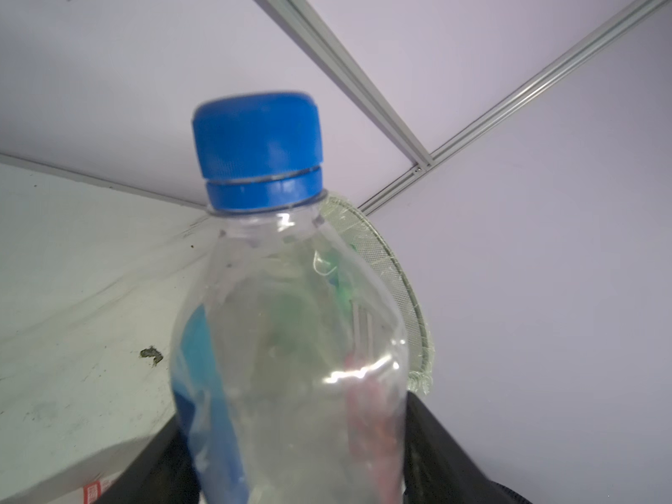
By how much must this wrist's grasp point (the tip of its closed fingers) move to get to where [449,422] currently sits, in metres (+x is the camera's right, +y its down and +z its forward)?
(0.301, 0.368, 0.688)

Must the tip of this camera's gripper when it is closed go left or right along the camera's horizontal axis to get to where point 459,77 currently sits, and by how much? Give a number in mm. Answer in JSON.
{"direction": "right", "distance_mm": 257}

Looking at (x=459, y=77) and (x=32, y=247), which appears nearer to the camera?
(x=32, y=247)

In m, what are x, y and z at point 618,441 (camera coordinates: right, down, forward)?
(0.538, 0.341, 0.614)

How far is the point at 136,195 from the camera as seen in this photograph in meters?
0.475

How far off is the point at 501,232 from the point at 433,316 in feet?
0.865

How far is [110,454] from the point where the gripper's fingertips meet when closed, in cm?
36.5

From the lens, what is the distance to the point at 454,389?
78.3 centimetres

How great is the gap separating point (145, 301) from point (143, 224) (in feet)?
0.444

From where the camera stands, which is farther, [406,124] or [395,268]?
[406,124]

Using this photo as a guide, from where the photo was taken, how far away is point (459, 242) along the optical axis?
801 millimetres

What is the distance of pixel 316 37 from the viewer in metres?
0.389

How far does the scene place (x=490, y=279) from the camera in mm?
756

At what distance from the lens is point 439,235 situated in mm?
829

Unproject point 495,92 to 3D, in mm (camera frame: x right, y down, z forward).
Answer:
(366, -348, 699)

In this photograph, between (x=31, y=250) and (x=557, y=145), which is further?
(x=557, y=145)

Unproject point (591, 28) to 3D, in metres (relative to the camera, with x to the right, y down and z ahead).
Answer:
(0.522, -0.433, 0.641)

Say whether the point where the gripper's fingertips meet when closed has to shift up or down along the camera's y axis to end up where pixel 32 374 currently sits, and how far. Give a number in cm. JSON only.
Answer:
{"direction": "down", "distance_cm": 7.7}

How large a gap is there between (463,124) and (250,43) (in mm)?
589

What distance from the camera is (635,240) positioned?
62.8cm

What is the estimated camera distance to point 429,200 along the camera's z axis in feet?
2.790

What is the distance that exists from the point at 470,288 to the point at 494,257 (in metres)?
0.093

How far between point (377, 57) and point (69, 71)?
0.437 metres

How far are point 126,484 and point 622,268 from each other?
2.758 ft

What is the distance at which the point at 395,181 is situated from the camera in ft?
2.884

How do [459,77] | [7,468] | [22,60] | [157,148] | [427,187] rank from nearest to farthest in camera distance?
[7,468] → [22,60] → [157,148] → [459,77] → [427,187]

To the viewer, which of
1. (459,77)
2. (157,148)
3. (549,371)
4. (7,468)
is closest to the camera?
(7,468)
